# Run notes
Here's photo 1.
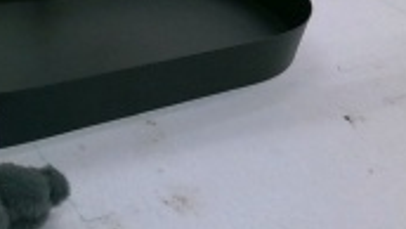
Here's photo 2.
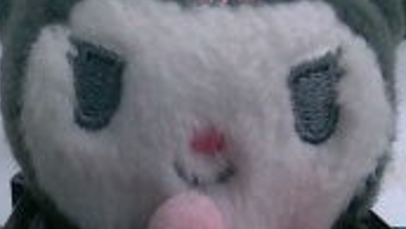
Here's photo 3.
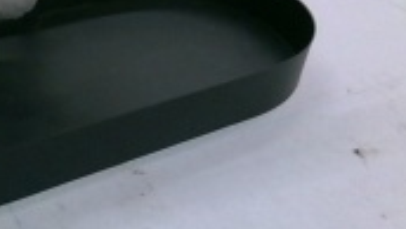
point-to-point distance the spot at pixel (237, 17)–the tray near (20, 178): 216mm
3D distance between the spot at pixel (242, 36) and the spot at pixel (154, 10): 65mm
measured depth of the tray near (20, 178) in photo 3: 207mm
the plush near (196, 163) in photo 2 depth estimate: 70mm
